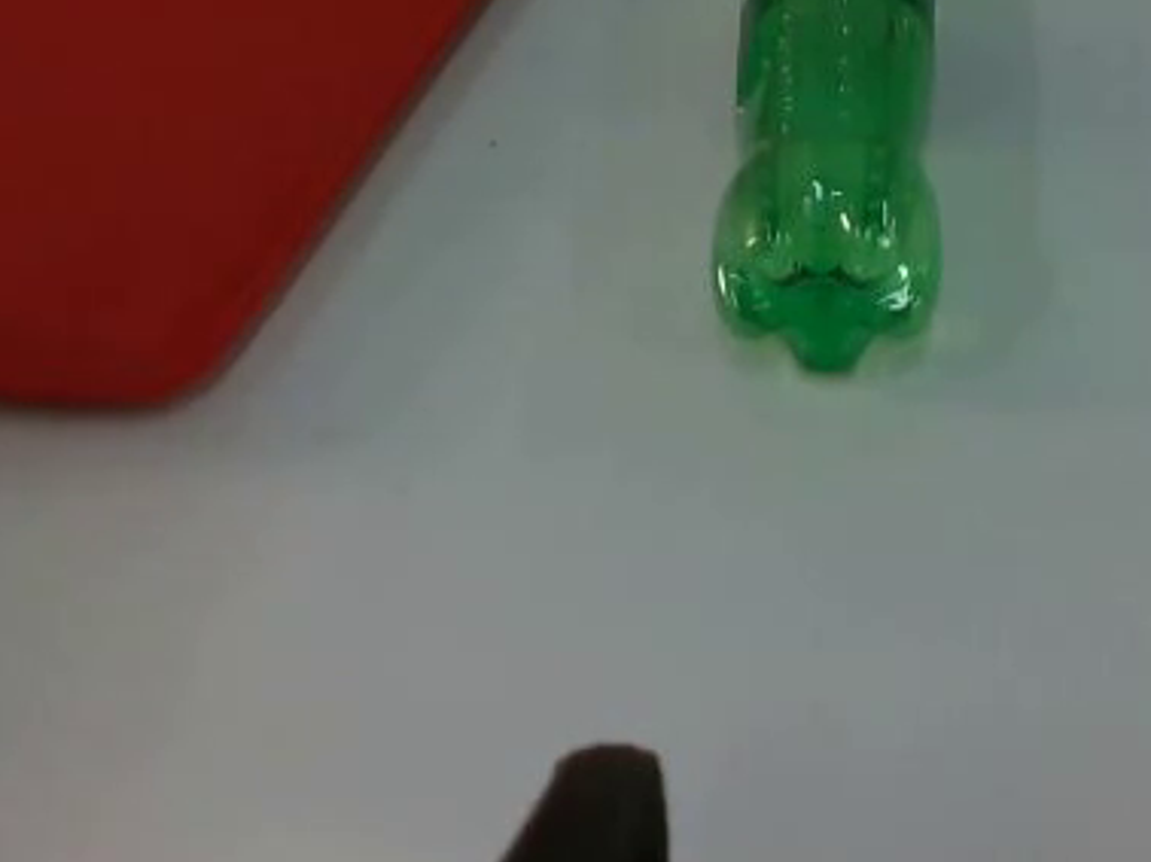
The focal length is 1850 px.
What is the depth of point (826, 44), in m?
0.507
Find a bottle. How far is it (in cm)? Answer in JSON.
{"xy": [826, 226], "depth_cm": 47.4}
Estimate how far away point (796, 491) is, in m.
0.479
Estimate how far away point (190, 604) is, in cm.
46.6
